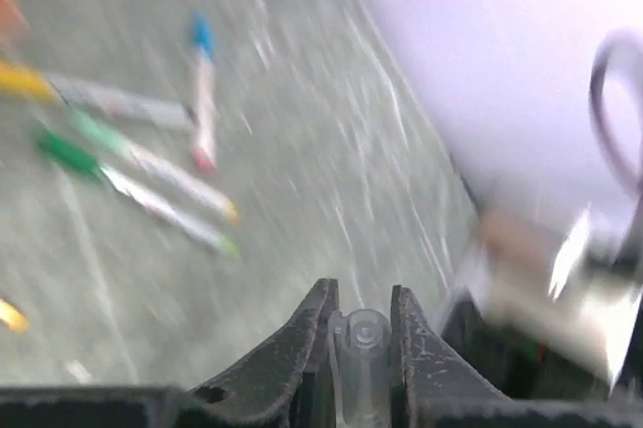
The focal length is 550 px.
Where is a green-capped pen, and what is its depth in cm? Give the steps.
Pixel: (60, 148)
Endpoints: (36, 136), (237, 255)
Span in the image = √((237 - 36)² + (255 - 136)²) = 234 px
Actual span ≈ 14.8 cm
Distance from the camera = focal length · actual span / span in the image = 550 · 14.8 / 234 = 34.8 cm
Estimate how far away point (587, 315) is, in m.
0.198
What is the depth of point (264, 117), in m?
0.463
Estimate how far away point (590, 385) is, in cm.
20.7
